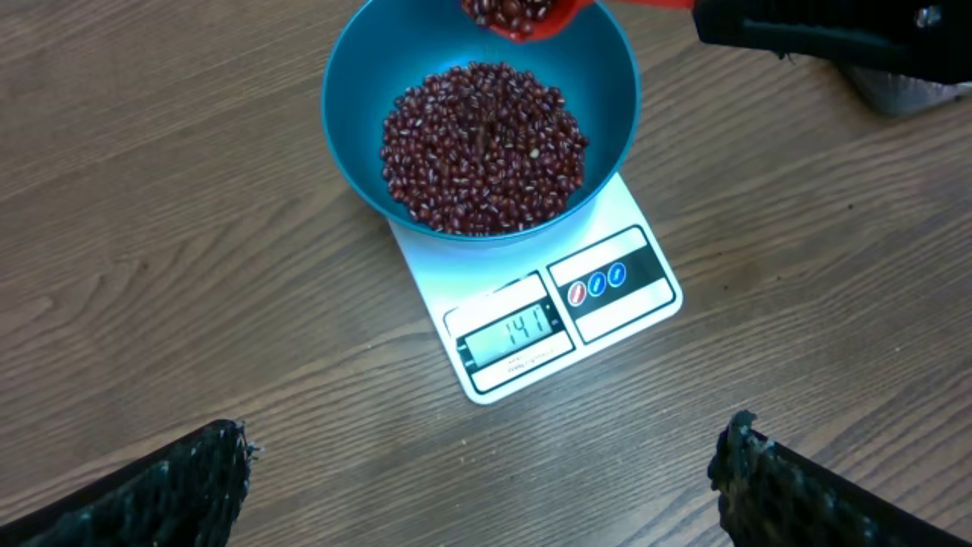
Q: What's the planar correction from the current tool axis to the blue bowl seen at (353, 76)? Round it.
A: It's 8 centimeters to the left and 5 centimeters up in the gripper's frame.
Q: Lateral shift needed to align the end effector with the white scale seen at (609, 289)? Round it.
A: About 8 centimeters to the right.
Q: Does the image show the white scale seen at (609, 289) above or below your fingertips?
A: In the image, the white scale seen at (609, 289) is above the fingertips.
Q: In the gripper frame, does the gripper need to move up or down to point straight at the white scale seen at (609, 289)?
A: Move down.
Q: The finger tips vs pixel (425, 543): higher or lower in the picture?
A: In the picture, the finger tips appear higher than pixel (425, 543).
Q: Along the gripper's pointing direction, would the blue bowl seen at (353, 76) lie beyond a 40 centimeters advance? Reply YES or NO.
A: NO
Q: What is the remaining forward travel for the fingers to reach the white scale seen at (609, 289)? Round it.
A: 21 centimeters.
